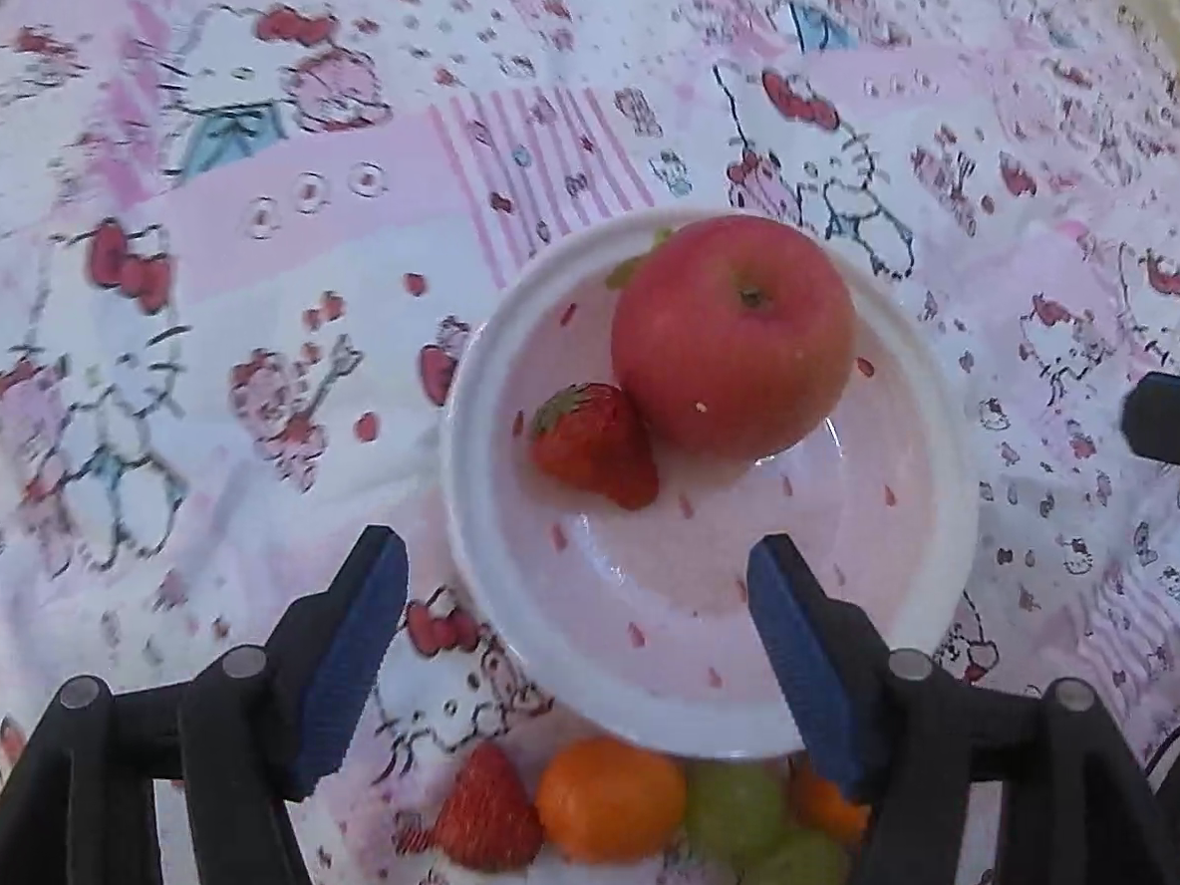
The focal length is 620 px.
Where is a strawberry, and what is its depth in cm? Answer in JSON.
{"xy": [590, 440], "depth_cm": 18.9}
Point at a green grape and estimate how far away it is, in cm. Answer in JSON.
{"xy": [734, 799], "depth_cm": 14.3}
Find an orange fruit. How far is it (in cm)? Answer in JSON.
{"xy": [612, 804], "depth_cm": 14.1}
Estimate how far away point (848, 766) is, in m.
0.060
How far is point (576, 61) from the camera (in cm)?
26.8
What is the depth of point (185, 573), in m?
0.163
